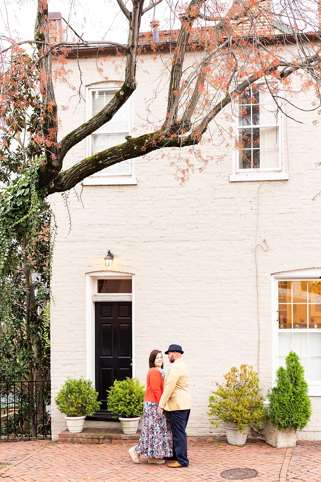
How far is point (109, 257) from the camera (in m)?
9.750
